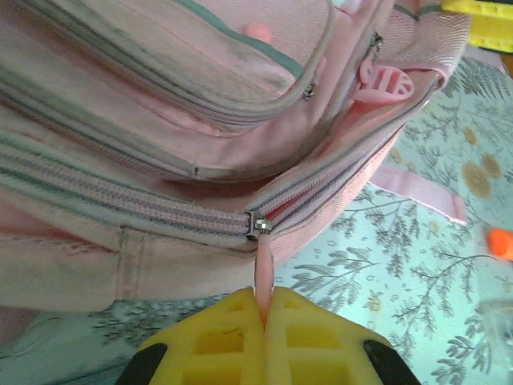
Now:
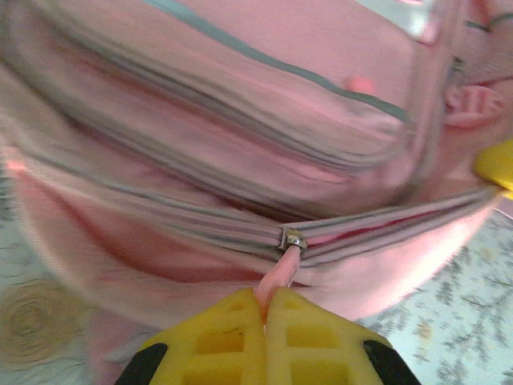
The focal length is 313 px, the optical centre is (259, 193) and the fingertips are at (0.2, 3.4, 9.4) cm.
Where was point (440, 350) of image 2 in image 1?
[389, 322]
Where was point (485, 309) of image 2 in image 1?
[433, 280]
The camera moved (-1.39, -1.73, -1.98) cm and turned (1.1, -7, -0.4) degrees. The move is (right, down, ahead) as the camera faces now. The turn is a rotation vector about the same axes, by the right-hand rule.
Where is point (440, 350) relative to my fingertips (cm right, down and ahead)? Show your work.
Match in image 1: (389, 322)
Lens distortion: small
Corrected for the turn = (389, 322) rotated by (-1.1, 7, 0.4) degrees = (437, 338)
Parallax in y = 338 - 350 = -12 px
Pixels from centre = 338 - 193 = 145 px
Depth = (focal length × move down - pixels from centre × move ahead) / parallax = (313 × (-1.73) - 145 × (-1.98)) / (-12) = (-541.49 - (-287.1)) / (-12) = -254.39 / (-12) = 21.2 cm
Right of the camera ≈ 12.4 cm
Down from the camera ≈ 10.8 cm
From the fingertips = (right, down, depth) - fingertips = (12.4, 10.8, 21.2) - (0.2, 3.4, 9.4) = (12.2, 7.4, 11.8) cm
Between the fingers? no
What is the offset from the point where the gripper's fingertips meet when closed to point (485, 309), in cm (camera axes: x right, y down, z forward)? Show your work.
Match in image 1: (433, 280)
Lens distortion: small
Corrected for the turn = (433, 280) rotated by (-1.1, 7, 0.4) degrees = (488, 295)
Parallax in y = 295 - 309 = -14 px
Pixels from centre = 295 - 193 = 102 px
Depth = (focal length × move down - pixels from centre × move ahead) / parallax = (313 × (-1.73) - 102 × (-1.98)) / (-14) = (-541.49 - (-201.96)) / (-14) = -339.53 / (-14) = 24.3 cm
Right of the camera ≈ 17.8 cm
Down from the camera ≈ 9.1 cm
From the fingertips = (right, down, depth) - fingertips = (17.8, 9.1, 24.3) - (0.2, 3.4, 9.4) = (17.6, 5.7, 14.9) cm
Between the fingers? no
